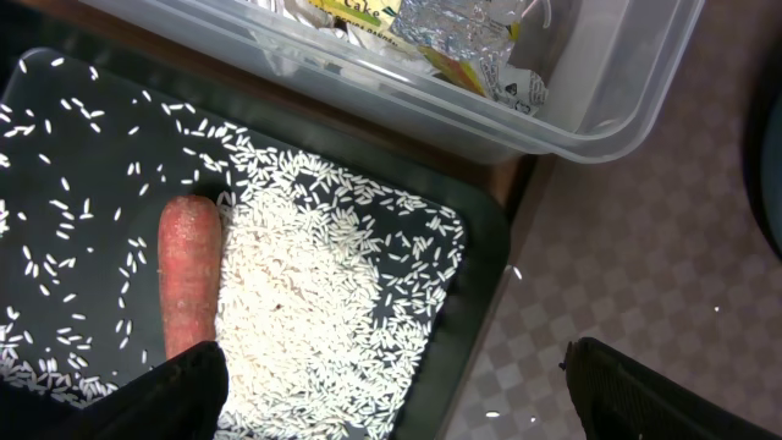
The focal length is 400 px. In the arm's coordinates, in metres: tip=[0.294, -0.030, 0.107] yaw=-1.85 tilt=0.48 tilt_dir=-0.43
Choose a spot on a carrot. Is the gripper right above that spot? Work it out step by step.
Carrot: pixel (188, 231)
Going straight down, the gripper lands at: (375, 289)
Gap right in the picture ≈ -0.085 m
Gap up in the picture ≈ 0.030 m
Picture right, in the arm's axes = (cos(yaw), sin(yaw)) = (cos(-1.85), sin(-1.85)) = (-0.276, -0.961)
Picture up, in the arm's axes = (-sin(yaw), cos(yaw)) = (0.961, -0.276)
Move = gap right * picture right + gap up * picture up = -0.085 * (-0.276, -0.961) + 0.030 * (0.961, -0.276) = (0.052, 0.073) m
New position = tip + move = (0.294, -0.030) + (0.052, 0.073) = (0.346, 0.043) m
Length of the move = sqrt(0.052^2 + 0.073^2) = 0.090 m
Lined up (within 0.02 m)? 0.090 >= 0.02, so no
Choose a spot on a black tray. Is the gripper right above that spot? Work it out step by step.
Black tray: pixel (31, 31)
Going straight down, the gripper lands at: (375, 289)
Gap right in the picture ≈ -0.172 m
Gap up in the picture ≈ 0.130 m
Picture right, in the arm's axes = (cos(yaw), sin(yaw)) = (cos(-1.85), sin(-1.85)) = (-0.276, -0.961)
Picture up, in the arm's axes = (-sin(yaw), cos(yaw)) = (0.961, -0.276)
Move = gap right * picture right + gap up * picture up = -0.172 * (-0.276, -0.961) + 0.130 * (0.961, -0.276) = (0.172, 0.129) m
New position = tip + move = (0.294, -0.030) + (0.172, 0.129) = (0.466, 0.099) m
Length of the move = sqrt(0.172^2 + 0.129^2) = 0.215 m
Lined up (within 0.02 m)? 0.215 >= 0.02, so no
